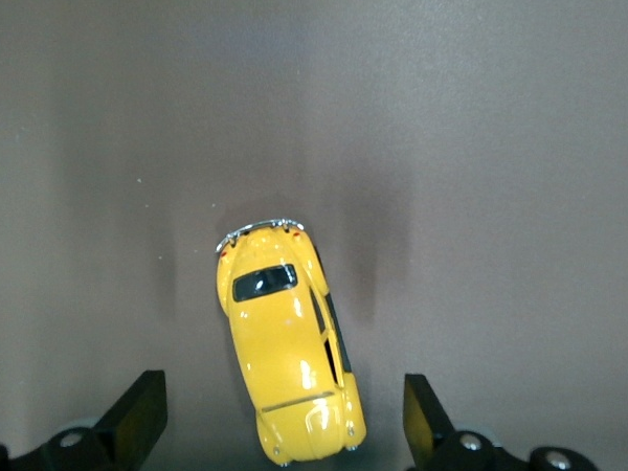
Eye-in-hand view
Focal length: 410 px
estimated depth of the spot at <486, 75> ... 18 centimetres
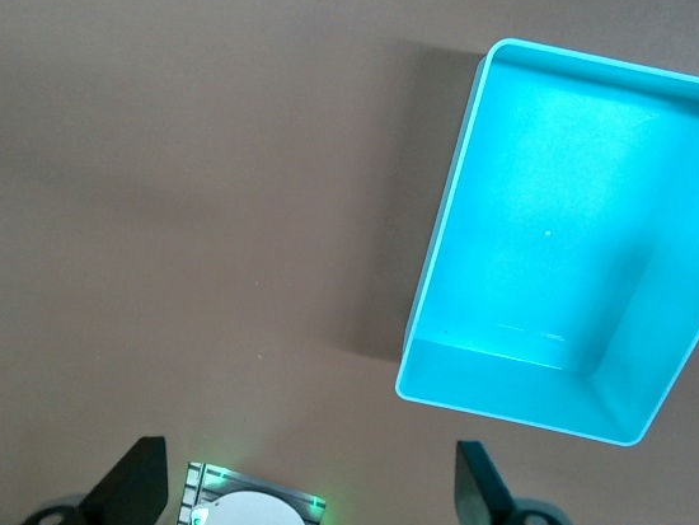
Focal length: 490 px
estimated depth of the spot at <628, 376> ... 49 centimetres
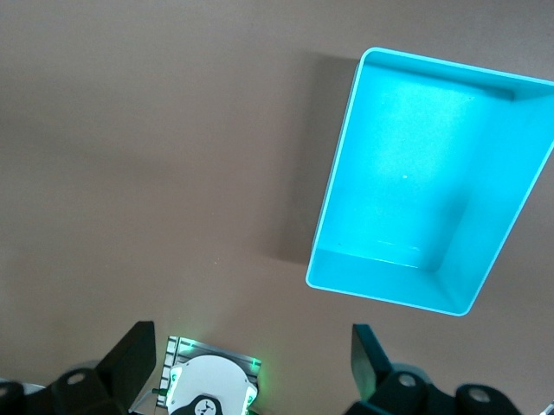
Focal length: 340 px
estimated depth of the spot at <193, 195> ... 56 centimetres
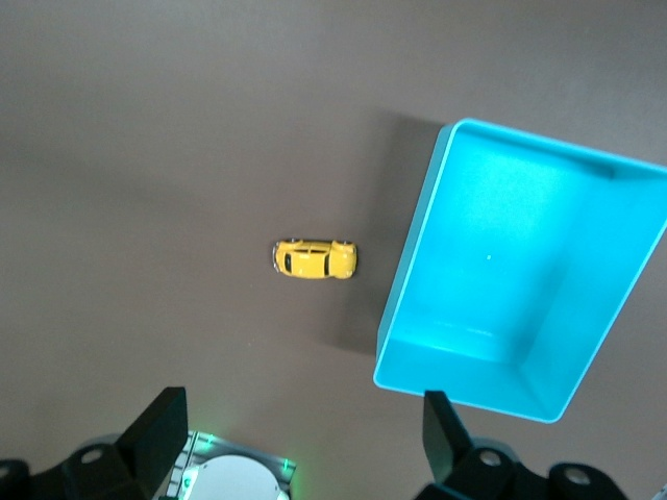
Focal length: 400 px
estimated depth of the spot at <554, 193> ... 50 centimetres
